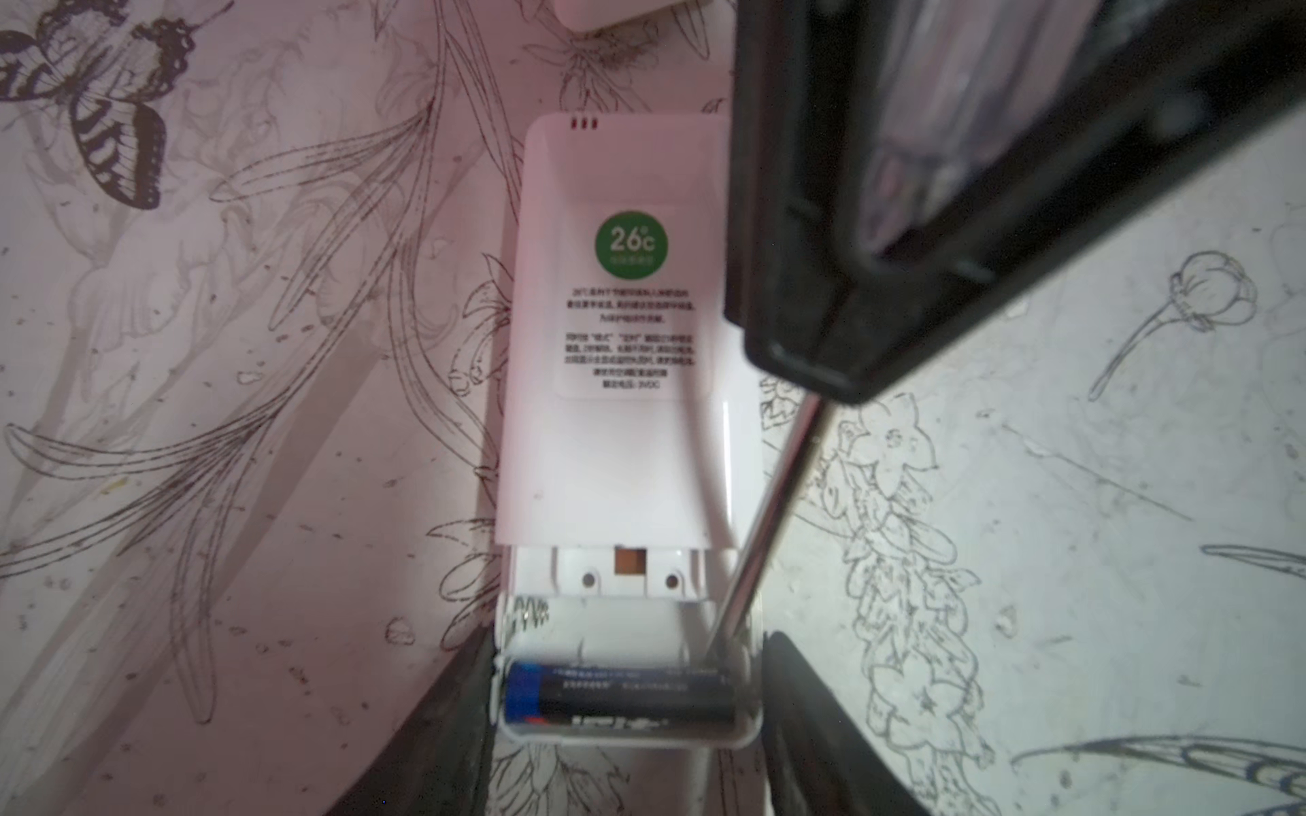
Hey, can you tell me if the green sticker is wider than 3.8 cm?
1) Yes 2) No
2)
The dark blue-black battery doesn't move. Which direction in the frame, up or down, does the green sticker have to travel to reach it?
1) down 2) up
1)
